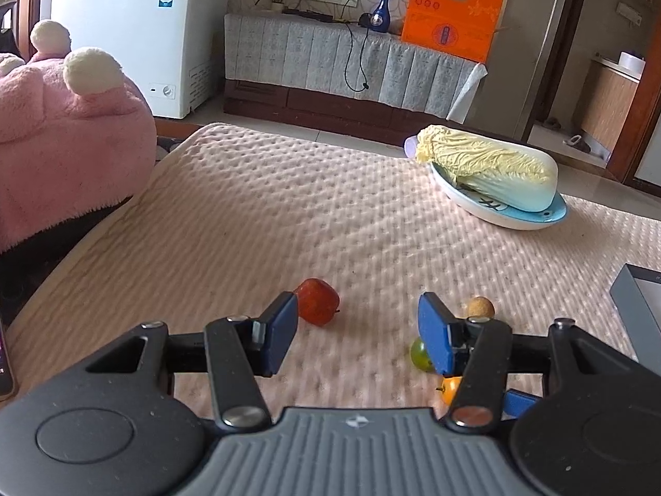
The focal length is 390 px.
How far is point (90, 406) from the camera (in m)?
0.05
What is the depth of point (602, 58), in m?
2.82
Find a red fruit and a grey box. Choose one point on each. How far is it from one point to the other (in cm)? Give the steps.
Red fruit: at (317, 302), depth ≈ 26.5 cm
Grey box: at (643, 326), depth ≈ 29.6 cm
Gap in the image plane ≈ 31.6 cm
Depth gap = 29.6 − 26.5 = 3.1 cm
Straight-line distance = √(gap in the image plane² + depth gap²) = √(31.6² + 3.1²) = 31.8 cm
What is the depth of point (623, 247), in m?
0.48
